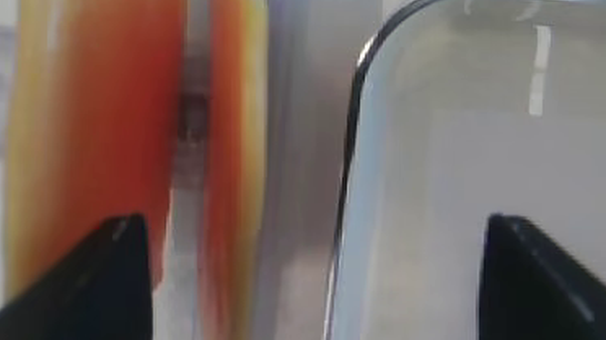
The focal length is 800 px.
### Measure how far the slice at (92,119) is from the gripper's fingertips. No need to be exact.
approximately 4 centimetres

